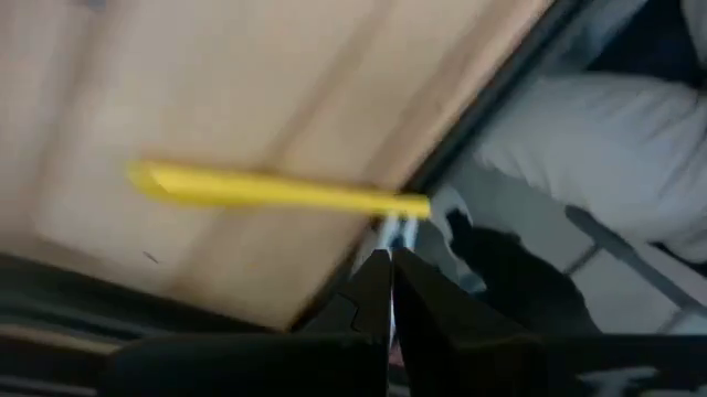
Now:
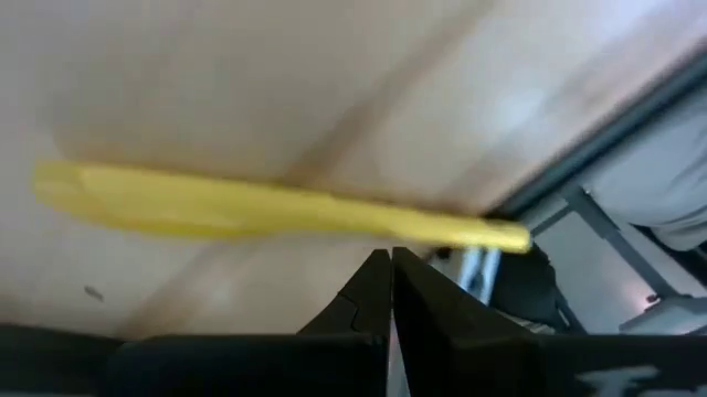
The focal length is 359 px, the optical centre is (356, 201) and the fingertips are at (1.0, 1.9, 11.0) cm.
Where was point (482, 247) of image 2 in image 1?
[401, 217]
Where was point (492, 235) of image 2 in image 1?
[409, 208]
